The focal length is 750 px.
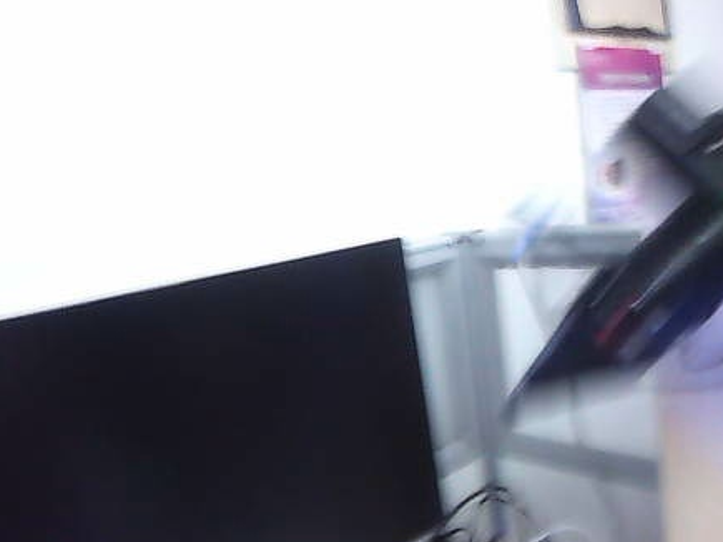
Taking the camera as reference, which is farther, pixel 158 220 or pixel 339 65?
pixel 339 65

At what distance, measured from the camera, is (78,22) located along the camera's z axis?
70.6 cm

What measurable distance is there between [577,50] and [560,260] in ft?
1.641

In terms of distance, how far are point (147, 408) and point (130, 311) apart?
7.9 cm

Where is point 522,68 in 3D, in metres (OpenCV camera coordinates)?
(0.246, -0.308, 1.155)

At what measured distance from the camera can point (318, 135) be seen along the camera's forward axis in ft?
2.930

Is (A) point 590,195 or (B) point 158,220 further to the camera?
(A) point 590,195

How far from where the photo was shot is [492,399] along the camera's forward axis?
3.353ft

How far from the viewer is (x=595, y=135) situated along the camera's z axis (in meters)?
1.281

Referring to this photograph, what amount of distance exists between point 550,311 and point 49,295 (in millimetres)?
571

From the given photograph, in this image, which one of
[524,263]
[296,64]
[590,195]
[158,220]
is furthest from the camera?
[590,195]

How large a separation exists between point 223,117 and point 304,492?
1.299 feet

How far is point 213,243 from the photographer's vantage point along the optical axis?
79.9 centimetres

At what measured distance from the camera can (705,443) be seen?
689 mm

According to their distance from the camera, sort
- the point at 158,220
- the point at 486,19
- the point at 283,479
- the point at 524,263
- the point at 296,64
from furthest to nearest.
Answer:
1. the point at 486,19
2. the point at 524,263
3. the point at 296,64
4. the point at 158,220
5. the point at 283,479

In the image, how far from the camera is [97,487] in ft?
1.903

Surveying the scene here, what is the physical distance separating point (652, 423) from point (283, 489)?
448 millimetres

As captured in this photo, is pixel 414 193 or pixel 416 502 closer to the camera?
pixel 416 502

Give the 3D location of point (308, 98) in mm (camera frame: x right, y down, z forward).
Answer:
(-62, -200, 884)

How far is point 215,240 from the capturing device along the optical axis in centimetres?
80.0

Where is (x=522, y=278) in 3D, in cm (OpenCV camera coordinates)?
(20.5, 1.0, 95.4)

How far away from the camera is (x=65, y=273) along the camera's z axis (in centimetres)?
69.6

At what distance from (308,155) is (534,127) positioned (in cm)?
45.1
